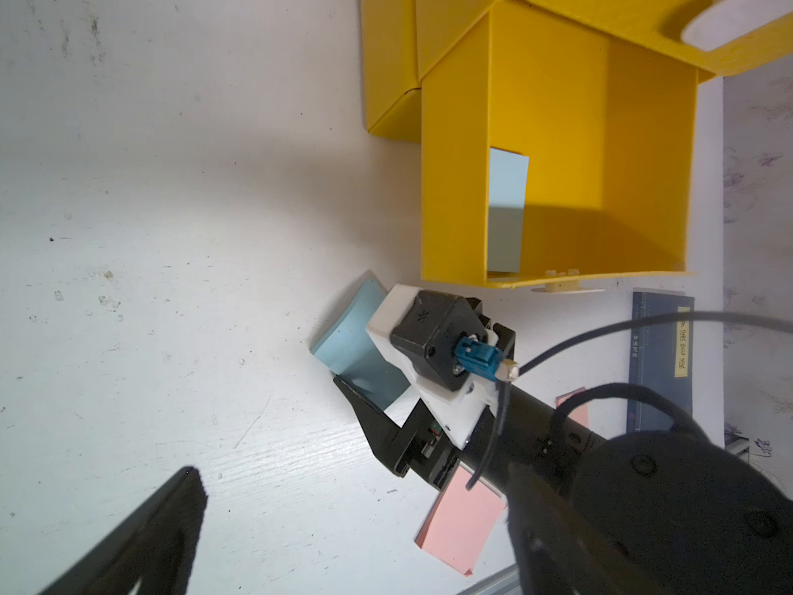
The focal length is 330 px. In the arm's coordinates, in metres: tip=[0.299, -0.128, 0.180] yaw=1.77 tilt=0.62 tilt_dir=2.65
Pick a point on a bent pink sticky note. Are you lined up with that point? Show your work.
Bent pink sticky note: pixel (463, 515)
Going straight down, the gripper lands at: (269, 365)
Error right in the picture ≈ 0.185 m
Error up in the picture ≈ -0.154 m
Picture right, in the arm's axes = (cos(yaw), sin(yaw)) = (cos(1.77), sin(1.77)) = (-0.198, 0.980)
Picture up, in the arm's axes = (-sin(yaw), cos(yaw)) = (-0.980, -0.198)
Move = error right × picture right + error up × picture up = 0.185 × (-0.198, 0.980) + (-0.154) × (-0.980, -0.198) = (0.114, 0.212) m
New position = tip + move = (0.299, -0.128) + (0.114, 0.212) = (0.413, 0.084) m
Distance to move = √(0.114² + 0.212²) = 0.241 m
Lined up (within 0.02 m)? 0.241 ≥ 0.02, so no
